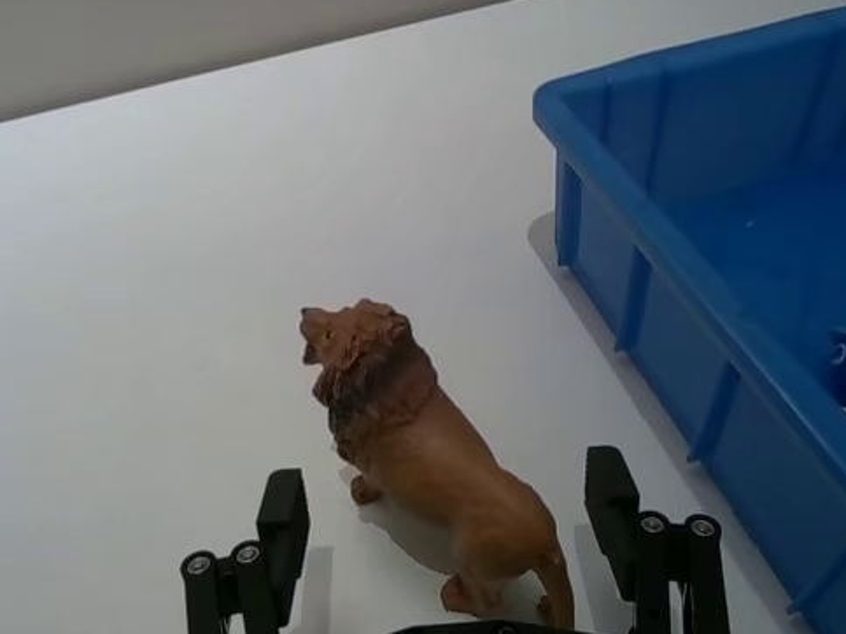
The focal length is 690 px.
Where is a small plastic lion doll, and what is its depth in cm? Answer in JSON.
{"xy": [421, 470], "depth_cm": 15.6}
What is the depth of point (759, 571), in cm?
19.1
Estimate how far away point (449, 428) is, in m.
0.160
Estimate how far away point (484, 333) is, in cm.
25.9
